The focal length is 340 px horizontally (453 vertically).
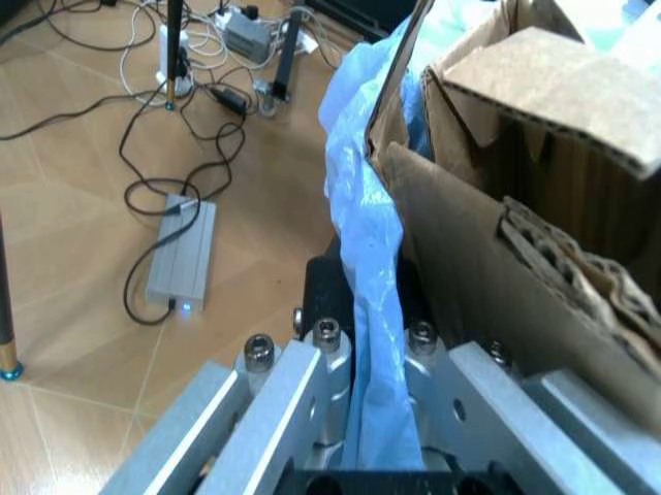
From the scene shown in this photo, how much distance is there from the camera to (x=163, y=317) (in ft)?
2.666

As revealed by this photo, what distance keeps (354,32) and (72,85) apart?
1294mm

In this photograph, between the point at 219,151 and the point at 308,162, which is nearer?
the point at 219,151

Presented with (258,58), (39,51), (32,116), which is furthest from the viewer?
(258,58)

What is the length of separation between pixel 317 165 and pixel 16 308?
93.7 centimetres

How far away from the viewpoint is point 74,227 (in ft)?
2.746

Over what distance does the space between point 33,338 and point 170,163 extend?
0.506m

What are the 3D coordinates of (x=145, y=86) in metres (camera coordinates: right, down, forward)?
(-0.637, -0.442, 1.163)

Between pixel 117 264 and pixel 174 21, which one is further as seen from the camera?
pixel 174 21

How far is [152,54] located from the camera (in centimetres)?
125.5

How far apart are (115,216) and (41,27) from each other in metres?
0.669

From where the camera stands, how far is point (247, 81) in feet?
4.527

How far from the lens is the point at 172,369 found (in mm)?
768

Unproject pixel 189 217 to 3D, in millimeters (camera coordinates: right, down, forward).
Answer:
(-378, -76, 920)

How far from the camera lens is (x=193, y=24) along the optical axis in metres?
1.443

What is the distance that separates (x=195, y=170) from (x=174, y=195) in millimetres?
154

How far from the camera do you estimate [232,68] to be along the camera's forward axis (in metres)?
1.387

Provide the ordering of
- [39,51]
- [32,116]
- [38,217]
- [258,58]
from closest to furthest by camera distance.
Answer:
[38,217], [32,116], [39,51], [258,58]

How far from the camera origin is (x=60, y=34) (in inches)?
44.56

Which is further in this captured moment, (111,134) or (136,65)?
(136,65)

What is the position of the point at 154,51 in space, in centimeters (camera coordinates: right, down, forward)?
(-66.0, -58.3, 126.8)

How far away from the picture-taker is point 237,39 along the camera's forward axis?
4.741ft

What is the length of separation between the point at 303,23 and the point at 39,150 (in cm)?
120.2
